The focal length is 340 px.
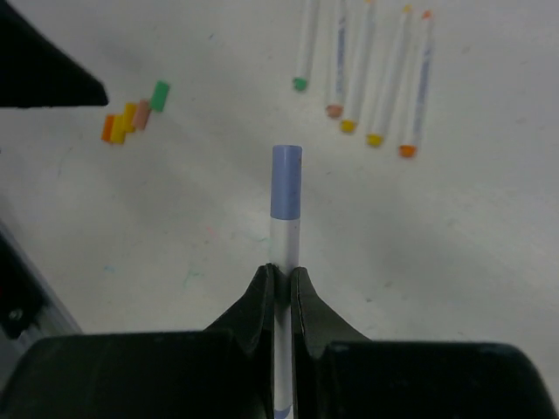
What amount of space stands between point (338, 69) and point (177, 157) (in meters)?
0.178

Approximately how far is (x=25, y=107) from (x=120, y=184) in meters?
0.185

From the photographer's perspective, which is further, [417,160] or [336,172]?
[336,172]

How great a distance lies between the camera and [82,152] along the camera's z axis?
0.401 metres

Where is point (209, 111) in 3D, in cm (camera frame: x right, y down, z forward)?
(-7.6, -10.2, 33.5)

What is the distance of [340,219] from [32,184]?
40.0 centimetres

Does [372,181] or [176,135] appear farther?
[176,135]

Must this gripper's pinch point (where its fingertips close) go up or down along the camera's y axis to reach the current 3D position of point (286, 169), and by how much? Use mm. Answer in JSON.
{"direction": "up", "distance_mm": 36}

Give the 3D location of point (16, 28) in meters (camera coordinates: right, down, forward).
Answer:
(-0.139, -0.096, 0.175)

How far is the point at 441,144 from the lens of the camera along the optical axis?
0.839ft

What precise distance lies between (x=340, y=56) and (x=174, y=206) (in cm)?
21.0

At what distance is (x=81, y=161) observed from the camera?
1.314 feet

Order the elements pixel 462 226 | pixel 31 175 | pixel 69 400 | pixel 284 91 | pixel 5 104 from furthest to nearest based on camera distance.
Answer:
pixel 31 175, pixel 284 91, pixel 462 226, pixel 5 104, pixel 69 400

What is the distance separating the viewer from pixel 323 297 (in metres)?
0.285

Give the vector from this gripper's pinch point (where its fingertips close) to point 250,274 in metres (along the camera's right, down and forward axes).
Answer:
(-0.031, 0.036, 0.162)

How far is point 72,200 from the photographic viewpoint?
404 millimetres

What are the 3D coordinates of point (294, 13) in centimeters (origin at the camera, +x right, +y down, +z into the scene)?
(0.7, -18.0, 30.5)

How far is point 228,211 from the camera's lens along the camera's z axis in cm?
32.3

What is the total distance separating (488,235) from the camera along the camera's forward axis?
9.52 inches

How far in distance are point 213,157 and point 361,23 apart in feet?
0.573

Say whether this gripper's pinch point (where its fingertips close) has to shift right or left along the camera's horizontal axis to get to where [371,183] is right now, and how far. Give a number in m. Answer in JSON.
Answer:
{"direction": "right", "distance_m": 0.069}

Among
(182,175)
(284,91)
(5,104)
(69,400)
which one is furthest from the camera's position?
(182,175)

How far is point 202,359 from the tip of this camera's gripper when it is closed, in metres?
0.116

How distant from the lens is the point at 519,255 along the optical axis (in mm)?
234

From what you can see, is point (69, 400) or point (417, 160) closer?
point (69, 400)

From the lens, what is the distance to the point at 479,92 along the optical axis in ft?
0.811

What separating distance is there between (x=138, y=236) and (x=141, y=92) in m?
0.156
